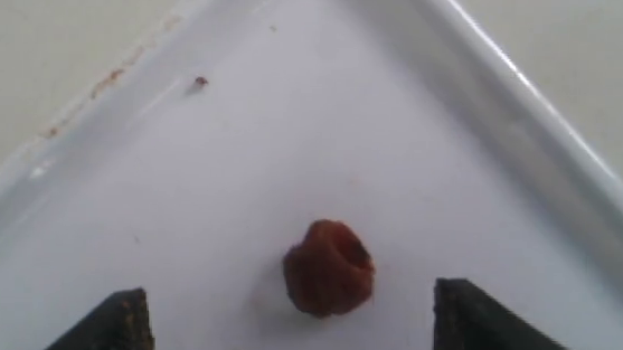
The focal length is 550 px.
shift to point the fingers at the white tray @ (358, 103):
right 2.2 centimetres; up 3.5 centimetres
